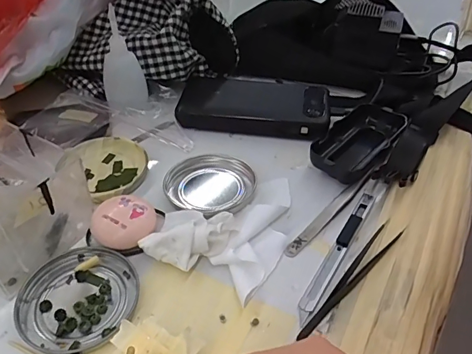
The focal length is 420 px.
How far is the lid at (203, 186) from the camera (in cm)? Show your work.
Opposite edges: (162, 186), (256, 186)
True size parallel to the image plane ≈ 8.2 cm
Size in the image = 256 - 162 = 94 px
Depth = focal length × true size / size in the image = 420 × 8.2 / 94 = 36.6 cm
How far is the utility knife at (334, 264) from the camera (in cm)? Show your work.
Opposite edges: (370, 193), (299, 321)
True size parallel to the image plane ≈ 11.4 cm
Size in the image = √((370 - 299)² + (321 - 193)²) = 146 px
Depth = focal length × true size / size in the image = 420 × 11.4 / 146 = 32.8 cm
